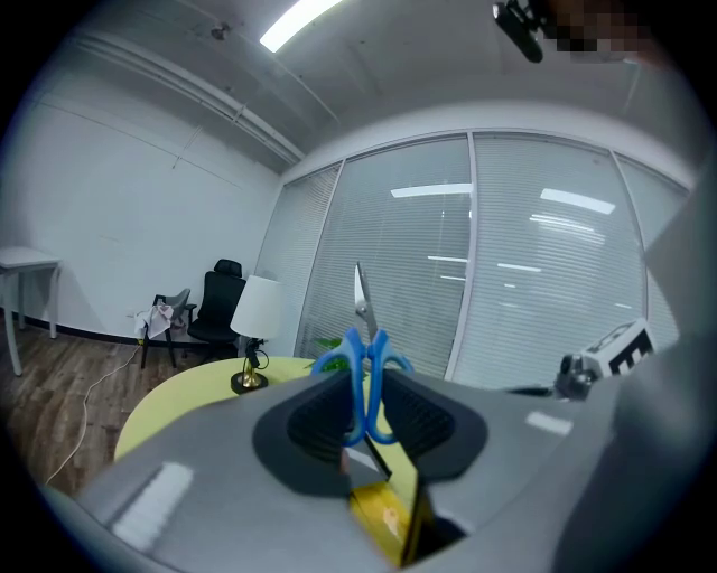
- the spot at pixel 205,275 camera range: 61 inches
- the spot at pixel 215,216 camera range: 62 inches
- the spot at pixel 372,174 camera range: 47 inches
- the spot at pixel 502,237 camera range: 27 inches
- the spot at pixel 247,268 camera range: 77 inches
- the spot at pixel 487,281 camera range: 27 inches
